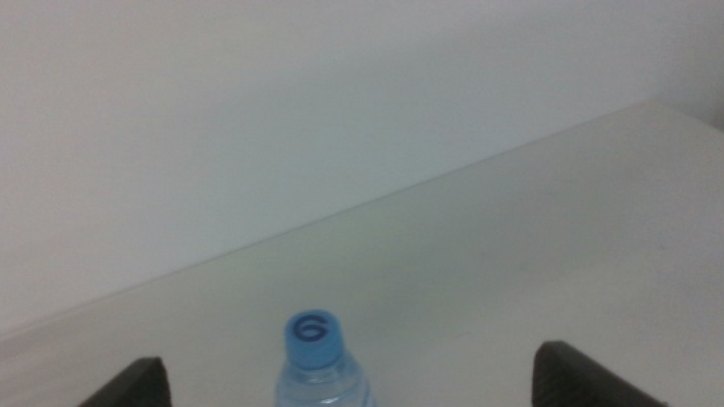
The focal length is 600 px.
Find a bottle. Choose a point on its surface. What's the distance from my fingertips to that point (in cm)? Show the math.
Where the fingertips would meet: pixel (357, 395), depth ≈ 11.9 cm
Bottle: pixel (328, 406), depth ≈ 32.9 cm
Ahead = object depth - fingertip depth = 32.9 - 11.9 = 21.0 cm
Right of the fingertips ≈ -0.9 cm
Down from the fingertips ≈ 6.1 cm
Straight-line distance = √(ahead² + right² + down²) = √(21.0² + (-0.9)² + 6.1²) = 21.9 cm
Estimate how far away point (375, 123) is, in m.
0.629
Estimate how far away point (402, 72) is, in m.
0.607
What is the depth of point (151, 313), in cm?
59.9
